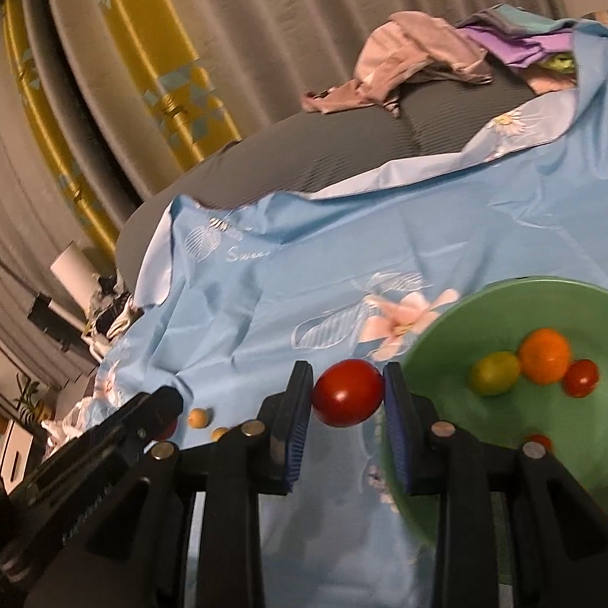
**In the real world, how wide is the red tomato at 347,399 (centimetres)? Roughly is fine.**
Something like 3 centimetres.

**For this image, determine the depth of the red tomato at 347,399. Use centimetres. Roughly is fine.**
The red tomato at 347,399 sits about 11 centimetres away.

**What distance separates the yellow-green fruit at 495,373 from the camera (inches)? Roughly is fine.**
8 inches, roughly.

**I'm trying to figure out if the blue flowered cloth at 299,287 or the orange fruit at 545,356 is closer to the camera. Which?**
The orange fruit is closer to the camera.

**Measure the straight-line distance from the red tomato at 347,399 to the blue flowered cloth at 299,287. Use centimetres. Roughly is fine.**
Approximately 33 centimetres.

